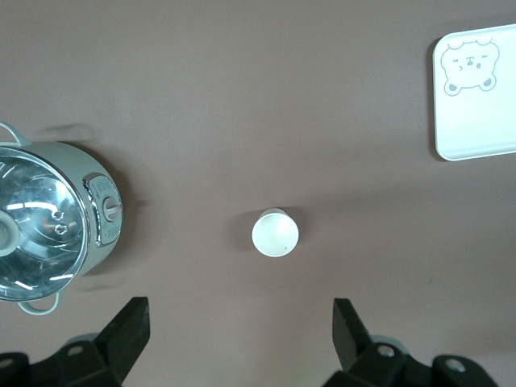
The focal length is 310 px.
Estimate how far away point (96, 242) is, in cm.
49.0
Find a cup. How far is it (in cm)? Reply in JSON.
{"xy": [275, 231], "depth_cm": 52.3}
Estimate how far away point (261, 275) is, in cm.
62.8
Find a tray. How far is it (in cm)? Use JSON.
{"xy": [473, 60], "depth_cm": 54.9}
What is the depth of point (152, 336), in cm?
65.2
